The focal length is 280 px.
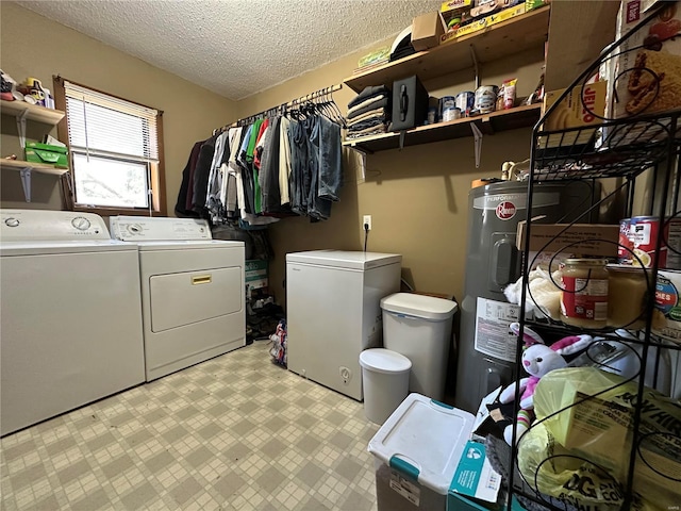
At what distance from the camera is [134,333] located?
1803mm

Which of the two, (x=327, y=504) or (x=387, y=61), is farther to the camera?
(x=387, y=61)

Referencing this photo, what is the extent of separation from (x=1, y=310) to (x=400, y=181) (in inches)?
92.9

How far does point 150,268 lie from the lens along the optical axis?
1861 millimetres

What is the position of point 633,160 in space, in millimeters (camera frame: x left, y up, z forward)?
(-700, 227, 670)

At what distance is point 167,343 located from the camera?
1961 mm

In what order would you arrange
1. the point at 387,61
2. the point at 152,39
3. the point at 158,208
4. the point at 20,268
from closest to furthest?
the point at 20,268 < the point at 387,61 < the point at 152,39 < the point at 158,208

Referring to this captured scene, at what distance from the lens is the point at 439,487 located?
0.77 m

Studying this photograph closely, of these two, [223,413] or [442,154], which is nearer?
[223,413]

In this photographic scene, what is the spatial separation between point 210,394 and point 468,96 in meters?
2.37

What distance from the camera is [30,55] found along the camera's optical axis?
6.24ft

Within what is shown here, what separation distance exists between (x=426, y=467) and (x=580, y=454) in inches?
17.6

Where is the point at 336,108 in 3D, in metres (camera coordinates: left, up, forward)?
(0.03, 1.23, 2.35)

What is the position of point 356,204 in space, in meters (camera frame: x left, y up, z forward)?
(-0.14, 0.42, 2.34)

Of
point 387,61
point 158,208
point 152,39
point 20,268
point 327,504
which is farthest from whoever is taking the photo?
point 158,208

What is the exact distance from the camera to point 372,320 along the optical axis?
5.66ft

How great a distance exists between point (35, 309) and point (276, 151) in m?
1.67

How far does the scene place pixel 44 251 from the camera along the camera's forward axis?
1.46m

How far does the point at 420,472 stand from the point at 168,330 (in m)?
1.84

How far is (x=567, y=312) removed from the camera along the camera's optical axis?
0.52 meters

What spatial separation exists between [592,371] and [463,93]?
62.7 inches

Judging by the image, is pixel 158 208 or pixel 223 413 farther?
pixel 158 208

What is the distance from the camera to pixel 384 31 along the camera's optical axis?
201 centimetres
